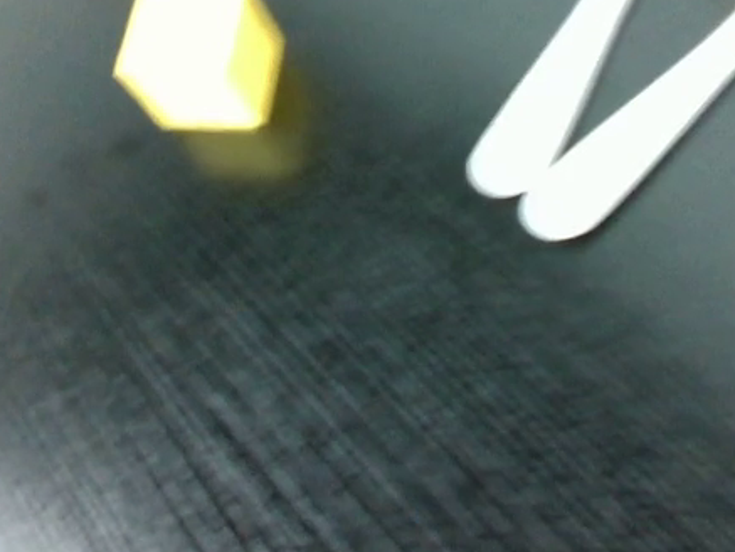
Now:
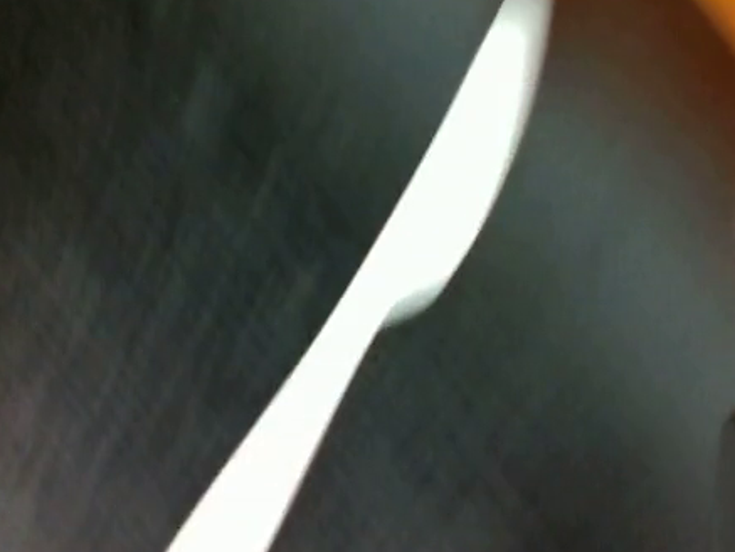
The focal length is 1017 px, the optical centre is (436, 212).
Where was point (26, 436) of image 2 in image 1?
[383, 68]
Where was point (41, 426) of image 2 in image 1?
[394, 61]
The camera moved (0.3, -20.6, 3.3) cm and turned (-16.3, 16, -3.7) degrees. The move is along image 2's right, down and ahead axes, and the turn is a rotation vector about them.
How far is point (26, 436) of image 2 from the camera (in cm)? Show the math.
Match in image 1: (383, 68)
Lens distortion: small
Corrected for the turn = (383, 68) rotated by (16.3, -16, 3.7) degrees = (87, -283)
Parallax in y = -283 - 436 = -719 px
Pixels from centre = -283 - 212 = -495 px
Depth = (focal length * move down - pixels from centre * move ahead) / parallax = (1017 * (-20.6) - (-495) * 3.3) / (-719) = (-20950.2 - (-1633.5)) / (-719) = -19316.7 / (-719) = 26.9 cm
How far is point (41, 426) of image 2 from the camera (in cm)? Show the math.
Match in image 1: (394, 61)
Lens distortion: small
Corrected for the turn = (394, 61) rotated by (16.3, -16, 3.7) degrees = (100, -289)
Parallax in y = -289 - 426 = -715 px
Pixels from centre = -289 - 212 = -501 px
Depth = (focal length * move down - pixels from centre * move ahead) / parallax = (1017 * (-20.6) - (-501) * 3.3) / (-715) = (-20950.2 - (-1653.3)) / (-715) = -19296.9 / (-715) = 27.0 cm
